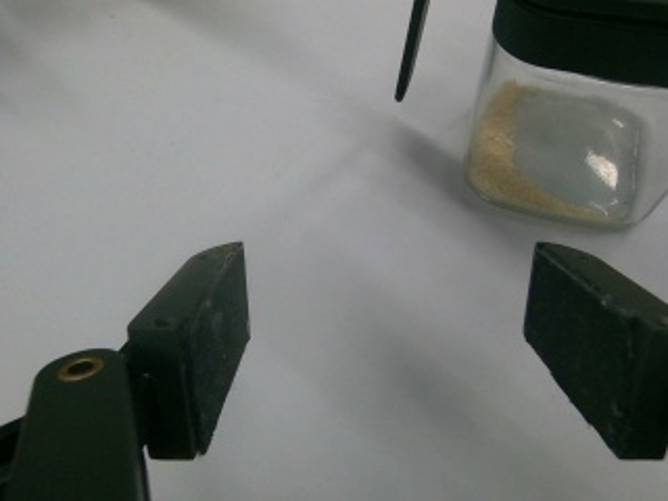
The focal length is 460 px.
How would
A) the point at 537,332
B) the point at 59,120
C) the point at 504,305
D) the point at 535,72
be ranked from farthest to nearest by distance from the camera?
the point at 59,120
the point at 504,305
the point at 535,72
the point at 537,332

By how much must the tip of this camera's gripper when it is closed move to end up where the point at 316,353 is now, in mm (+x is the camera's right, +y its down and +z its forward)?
(-19, 29, 43)

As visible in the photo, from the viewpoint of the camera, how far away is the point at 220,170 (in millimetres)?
202

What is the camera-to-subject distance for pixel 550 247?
0.10m

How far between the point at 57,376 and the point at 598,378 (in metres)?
0.09

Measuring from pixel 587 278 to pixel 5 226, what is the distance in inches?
8.62

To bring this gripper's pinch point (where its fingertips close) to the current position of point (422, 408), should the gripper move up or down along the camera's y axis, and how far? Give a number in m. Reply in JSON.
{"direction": "down", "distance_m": 0.043}

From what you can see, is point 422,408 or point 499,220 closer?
point 422,408

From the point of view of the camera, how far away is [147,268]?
17.9 cm

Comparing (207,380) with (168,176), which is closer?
(207,380)

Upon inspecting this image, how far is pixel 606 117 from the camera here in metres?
0.14

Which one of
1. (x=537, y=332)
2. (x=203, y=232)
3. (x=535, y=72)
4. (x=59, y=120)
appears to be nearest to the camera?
(x=537, y=332)

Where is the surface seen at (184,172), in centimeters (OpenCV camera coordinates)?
(-6.6, -3.5, 20.3)

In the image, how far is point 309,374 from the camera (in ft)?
0.50

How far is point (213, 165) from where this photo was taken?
0.20 metres

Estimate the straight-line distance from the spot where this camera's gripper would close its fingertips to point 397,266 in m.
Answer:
0.06

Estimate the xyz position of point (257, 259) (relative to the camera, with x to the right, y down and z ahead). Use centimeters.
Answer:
(-2.9, 0.4, 17.6)

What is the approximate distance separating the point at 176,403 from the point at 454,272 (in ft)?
0.39

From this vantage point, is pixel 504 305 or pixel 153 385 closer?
pixel 153 385

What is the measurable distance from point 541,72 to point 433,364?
9.5cm

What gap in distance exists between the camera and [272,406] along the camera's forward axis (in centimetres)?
14.7

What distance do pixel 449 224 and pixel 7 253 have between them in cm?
17.9

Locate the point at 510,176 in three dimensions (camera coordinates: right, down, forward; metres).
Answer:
(0.066, -0.028, 0.166)

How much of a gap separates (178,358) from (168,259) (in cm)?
12.0

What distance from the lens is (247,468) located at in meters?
0.14

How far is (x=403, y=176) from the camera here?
0.627 ft

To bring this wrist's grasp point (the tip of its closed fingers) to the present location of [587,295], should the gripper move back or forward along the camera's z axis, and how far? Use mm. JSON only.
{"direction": "back", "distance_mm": 33}
